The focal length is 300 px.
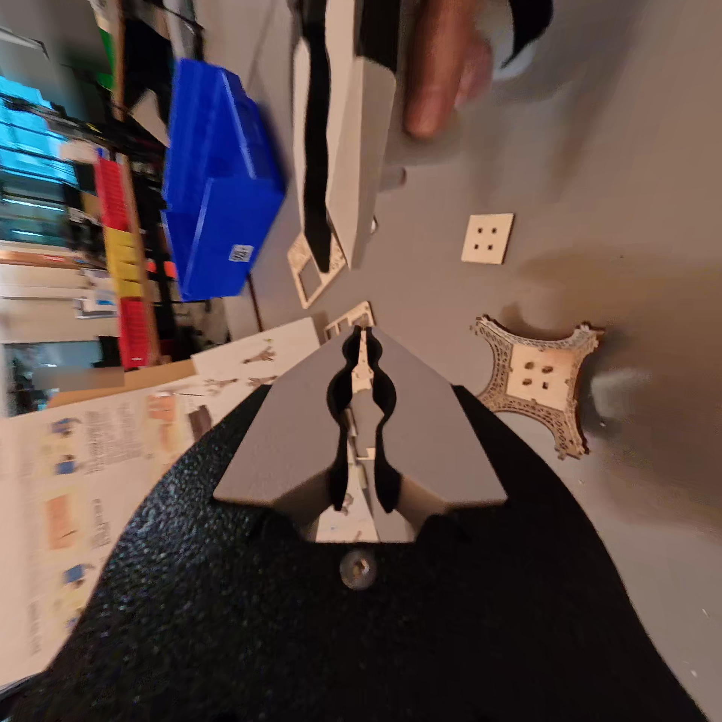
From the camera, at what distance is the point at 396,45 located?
0.316 ft

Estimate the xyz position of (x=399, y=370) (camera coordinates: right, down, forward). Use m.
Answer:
(0.013, 0.003, 0.104)

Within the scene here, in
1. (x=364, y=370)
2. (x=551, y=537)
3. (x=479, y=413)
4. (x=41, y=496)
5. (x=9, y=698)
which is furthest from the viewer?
(x=9, y=698)

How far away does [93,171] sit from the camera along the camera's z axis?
4.578 meters

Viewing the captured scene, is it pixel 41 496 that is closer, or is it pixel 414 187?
pixel 414 187

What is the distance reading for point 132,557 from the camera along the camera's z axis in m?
0.055

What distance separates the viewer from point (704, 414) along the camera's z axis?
146 mm

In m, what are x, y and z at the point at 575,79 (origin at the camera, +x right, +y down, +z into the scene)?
(0.121, -0.159, 0.170)

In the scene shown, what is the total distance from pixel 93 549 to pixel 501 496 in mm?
505

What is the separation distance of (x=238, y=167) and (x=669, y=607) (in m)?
0.725

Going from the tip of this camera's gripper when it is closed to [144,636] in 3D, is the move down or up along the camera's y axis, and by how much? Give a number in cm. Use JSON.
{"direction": "down", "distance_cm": 5.3}

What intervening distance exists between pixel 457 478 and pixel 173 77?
389.2 cm

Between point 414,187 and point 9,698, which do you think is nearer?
point 414,187

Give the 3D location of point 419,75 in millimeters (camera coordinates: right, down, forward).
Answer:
(22, -104, 111)

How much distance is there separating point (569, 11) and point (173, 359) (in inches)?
75.24

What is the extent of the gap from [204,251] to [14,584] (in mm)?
470

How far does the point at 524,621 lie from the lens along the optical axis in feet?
0.146

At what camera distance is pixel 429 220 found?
25.3cm

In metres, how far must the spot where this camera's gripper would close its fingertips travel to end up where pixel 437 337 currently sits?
0.126

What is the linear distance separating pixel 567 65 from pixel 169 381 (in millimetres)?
503

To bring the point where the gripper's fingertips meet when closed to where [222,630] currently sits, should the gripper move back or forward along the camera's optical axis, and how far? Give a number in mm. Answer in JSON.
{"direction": "back", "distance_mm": 109}

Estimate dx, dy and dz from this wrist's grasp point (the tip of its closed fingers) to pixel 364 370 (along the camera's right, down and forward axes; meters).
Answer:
(0.004, 0.025, 0.182)

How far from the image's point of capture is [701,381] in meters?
0.146

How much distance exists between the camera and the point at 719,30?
5.17 inches

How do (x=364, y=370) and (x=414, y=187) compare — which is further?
(x=364, y=370)

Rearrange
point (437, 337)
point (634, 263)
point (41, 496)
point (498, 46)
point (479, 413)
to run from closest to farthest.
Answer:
1. point (479, 413)
2. point (498, 46)
3. point (634, 263)
4. point (437, 337)
5. point (41, 496)

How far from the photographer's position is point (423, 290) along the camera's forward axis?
0.266 metres
